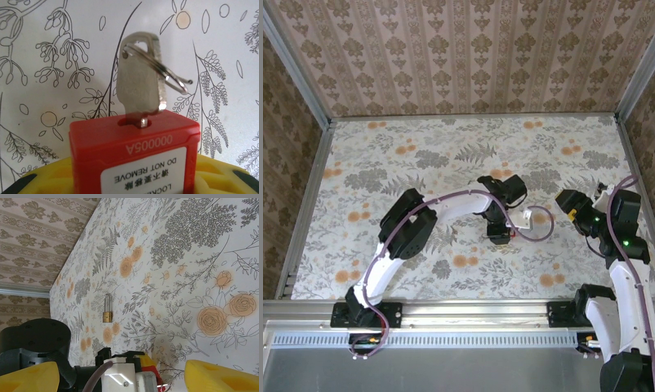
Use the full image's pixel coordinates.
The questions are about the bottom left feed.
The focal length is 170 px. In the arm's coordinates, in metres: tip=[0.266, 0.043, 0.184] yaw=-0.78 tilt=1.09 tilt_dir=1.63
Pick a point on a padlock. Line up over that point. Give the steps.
Padlock: pixel (108, 313)
Where the gripper would land: (246, 350)
Gap right in the image ≈ -0.273 m
Gap up in the image ≈ 0.075 m
Image right, in the arm's axes = (cos(yaw), sin(yaw)) = (cos(-0.78), sin(-0.78)) = (0.711, -0.703)
Image up, in the arm's axes = (-sin(yaw), cos(yaw)) = (0.703, 0.711)
Move = gap right · image right + gap up · image up = -0.273 · (0.711, -0.703) + 0.075 · (0.703, 0.711) = (-0.141, 0.245) m
Target = tip + move = (0.266, 0.043) + (-0.141, 0.245) = (0.125, 0.288) m
Length of the move = √((-0.141)² + 0.245²) = 0.283 m
Already lined up (within 0.02 m)? 0.283 ≥ 0.02, so no
